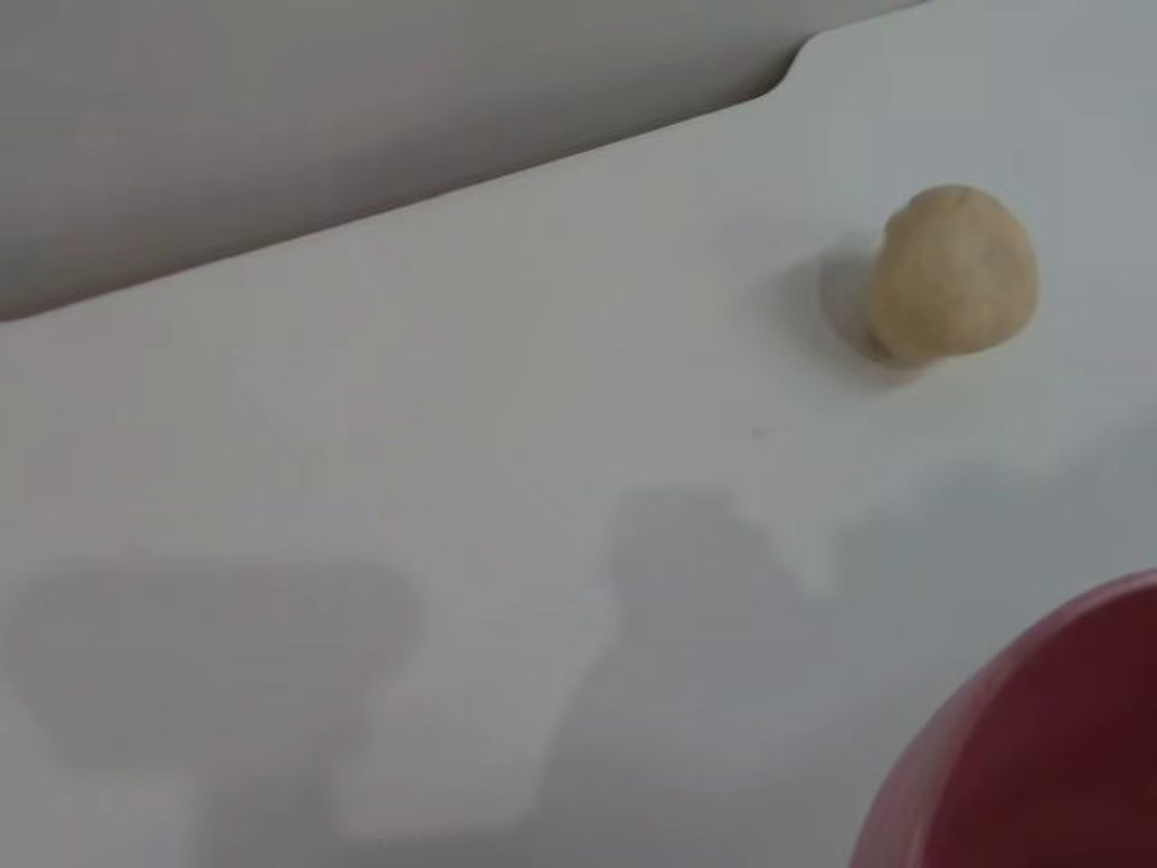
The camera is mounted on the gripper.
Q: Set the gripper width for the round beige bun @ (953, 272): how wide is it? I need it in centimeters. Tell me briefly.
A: Probably around 5.6 cm.
